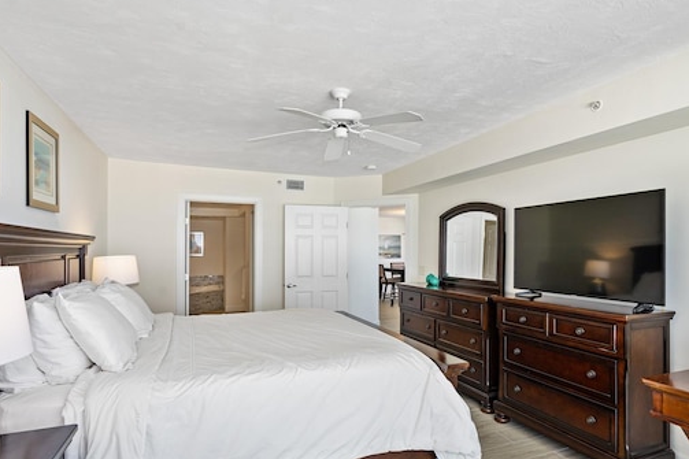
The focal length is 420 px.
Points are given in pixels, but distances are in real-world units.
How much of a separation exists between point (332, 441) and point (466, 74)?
2239 millimetres

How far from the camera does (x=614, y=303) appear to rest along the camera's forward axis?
294cm

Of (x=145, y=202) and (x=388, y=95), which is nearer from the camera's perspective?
(x=388, y=95)

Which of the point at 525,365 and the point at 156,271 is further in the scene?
the point at 156,271

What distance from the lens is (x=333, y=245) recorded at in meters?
5.90

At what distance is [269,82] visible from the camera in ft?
9.15

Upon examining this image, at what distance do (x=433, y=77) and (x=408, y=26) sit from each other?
0.62m

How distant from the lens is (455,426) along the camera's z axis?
229 cm

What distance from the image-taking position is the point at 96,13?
6.73 feet

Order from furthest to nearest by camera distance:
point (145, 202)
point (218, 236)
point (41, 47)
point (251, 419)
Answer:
point (218, 236)
point (145, 202)
point (41, 47)
point (251, 419)

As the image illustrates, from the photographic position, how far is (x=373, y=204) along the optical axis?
19.5ft

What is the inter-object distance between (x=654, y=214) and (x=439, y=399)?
1.72 m

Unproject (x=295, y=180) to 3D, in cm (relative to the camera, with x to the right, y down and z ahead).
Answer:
(-67, -68, 597)

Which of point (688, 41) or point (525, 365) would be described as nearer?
point (688, 41)

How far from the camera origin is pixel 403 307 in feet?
15.7

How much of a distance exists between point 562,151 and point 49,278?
378 centimetres

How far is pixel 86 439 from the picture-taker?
1780mm

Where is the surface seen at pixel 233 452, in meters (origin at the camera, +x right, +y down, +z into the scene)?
(-0.52, 1.05, 1.96)

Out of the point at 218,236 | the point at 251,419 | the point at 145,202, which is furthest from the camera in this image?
the point at 218,236

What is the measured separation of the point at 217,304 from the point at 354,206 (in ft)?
15.1

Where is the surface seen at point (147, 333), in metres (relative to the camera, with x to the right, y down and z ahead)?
(-1.37, 0.74, 3.01)

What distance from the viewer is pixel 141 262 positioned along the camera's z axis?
5.22 m

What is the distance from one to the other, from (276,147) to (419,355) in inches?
109
